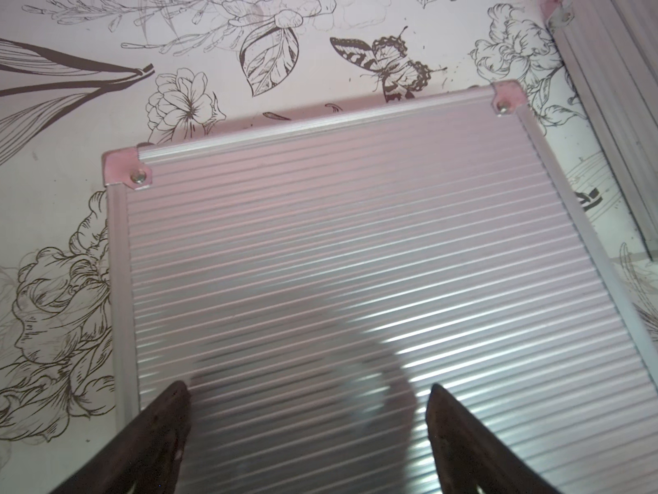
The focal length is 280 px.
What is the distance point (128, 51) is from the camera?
0.196 m

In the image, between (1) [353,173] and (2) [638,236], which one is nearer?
(1) [353,173]

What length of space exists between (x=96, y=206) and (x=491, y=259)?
8.79 inches

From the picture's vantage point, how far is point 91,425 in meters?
0.139

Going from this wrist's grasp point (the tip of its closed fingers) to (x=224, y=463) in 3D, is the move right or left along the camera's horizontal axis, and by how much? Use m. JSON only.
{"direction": "left", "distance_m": 0.029}

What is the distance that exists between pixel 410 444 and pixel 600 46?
29.5cm

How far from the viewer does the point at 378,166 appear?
0.128m

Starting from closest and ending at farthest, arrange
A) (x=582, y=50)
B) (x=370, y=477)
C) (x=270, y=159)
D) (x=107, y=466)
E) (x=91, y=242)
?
(x=107, y=466) < (x=370, y=477) < (x=270, y=159) < (x=91, y=242) < (x=582, y=50)

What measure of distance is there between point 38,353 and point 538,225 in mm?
263

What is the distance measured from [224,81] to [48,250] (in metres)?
0.156

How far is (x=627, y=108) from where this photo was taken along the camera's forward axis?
0.689 feet

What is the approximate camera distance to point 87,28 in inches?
7.72

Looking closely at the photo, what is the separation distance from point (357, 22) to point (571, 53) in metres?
0.178

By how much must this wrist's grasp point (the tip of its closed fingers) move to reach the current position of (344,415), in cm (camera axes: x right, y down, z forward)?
(1.2, 0.8, 0.6)

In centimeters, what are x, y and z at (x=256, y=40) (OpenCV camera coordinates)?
(-5.8, -15.3, 21.3)

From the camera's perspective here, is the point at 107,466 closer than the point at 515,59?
Yes

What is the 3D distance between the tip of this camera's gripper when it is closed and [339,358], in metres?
0.017

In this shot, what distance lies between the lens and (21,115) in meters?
0.173

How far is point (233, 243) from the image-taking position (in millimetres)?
111

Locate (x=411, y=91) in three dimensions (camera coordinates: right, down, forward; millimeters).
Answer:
(63, -114, 219)

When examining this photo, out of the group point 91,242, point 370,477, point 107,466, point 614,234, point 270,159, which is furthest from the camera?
point 614,234

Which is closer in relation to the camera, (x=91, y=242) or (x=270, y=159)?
(x=270, y=159)

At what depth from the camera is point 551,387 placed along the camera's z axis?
11.3 cm

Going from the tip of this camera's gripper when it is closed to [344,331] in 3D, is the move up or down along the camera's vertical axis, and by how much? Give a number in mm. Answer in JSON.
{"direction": "up", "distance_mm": 18}

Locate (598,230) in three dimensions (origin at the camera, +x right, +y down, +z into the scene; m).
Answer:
(0.189, -0.011, 0.209)

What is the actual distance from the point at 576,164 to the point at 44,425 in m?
0.375

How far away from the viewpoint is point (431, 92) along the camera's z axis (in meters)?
0.221
